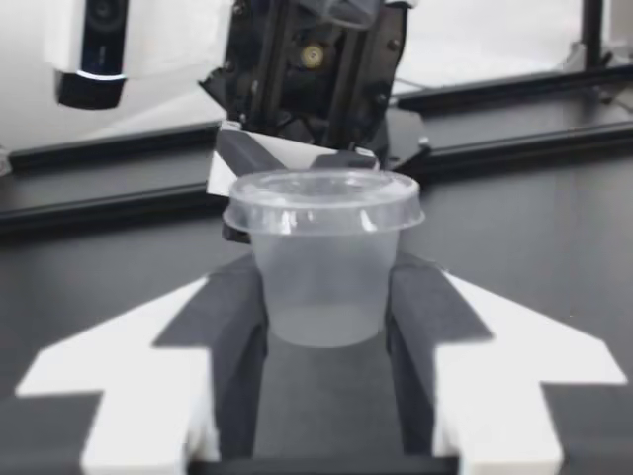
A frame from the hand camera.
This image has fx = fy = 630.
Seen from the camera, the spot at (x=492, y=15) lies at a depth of 810 millimetres.
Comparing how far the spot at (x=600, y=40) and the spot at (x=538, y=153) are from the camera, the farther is the spot at (x=600, y=40).
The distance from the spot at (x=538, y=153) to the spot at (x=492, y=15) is 327 millimetres.
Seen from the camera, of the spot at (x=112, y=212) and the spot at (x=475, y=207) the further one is the spot at (x=112, y=212).
